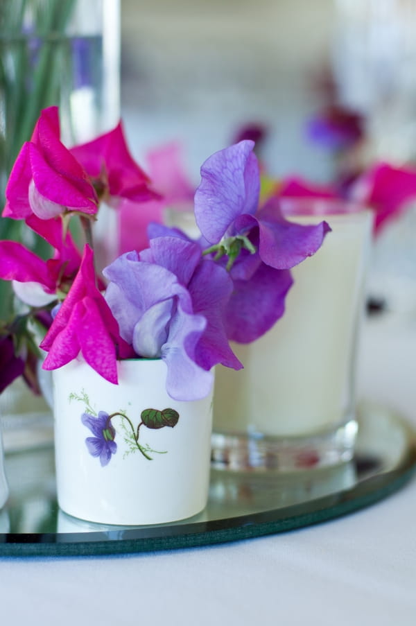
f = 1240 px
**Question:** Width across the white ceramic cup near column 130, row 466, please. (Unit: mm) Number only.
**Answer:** 56

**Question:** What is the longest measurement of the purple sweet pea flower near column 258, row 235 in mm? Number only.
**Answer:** 55

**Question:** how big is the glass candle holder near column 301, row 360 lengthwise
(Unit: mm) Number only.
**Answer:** 98

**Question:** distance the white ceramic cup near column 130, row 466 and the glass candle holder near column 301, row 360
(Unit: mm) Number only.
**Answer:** 93

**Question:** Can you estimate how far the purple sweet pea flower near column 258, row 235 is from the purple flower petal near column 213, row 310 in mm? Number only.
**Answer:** 29

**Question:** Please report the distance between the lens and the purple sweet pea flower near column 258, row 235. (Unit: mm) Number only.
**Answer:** 378

